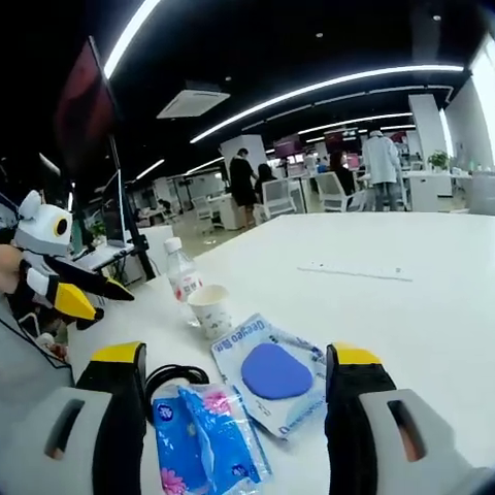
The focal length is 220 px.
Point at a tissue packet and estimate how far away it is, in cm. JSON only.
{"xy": [282, 417], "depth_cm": 18.0}
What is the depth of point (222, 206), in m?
4.560
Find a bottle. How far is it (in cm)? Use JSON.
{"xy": [184, 275], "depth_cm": 37.8}
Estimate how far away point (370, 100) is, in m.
3.600
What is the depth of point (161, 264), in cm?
213.9
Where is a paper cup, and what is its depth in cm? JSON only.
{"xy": [213, 325], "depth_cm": 34.1}
